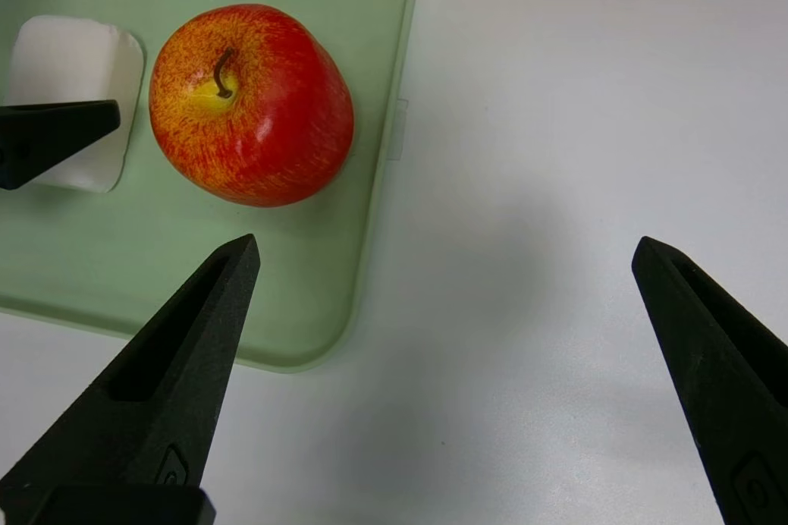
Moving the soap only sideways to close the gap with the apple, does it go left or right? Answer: right
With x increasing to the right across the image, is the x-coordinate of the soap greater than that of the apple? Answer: no
